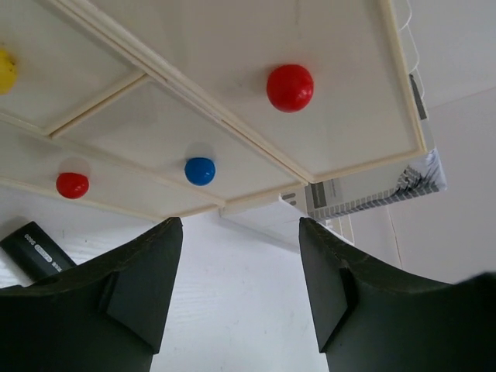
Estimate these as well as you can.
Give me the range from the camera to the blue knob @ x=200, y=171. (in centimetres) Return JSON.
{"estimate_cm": 19}
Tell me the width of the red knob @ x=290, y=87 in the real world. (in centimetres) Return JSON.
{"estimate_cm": 2}
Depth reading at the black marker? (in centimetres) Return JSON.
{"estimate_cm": 20}
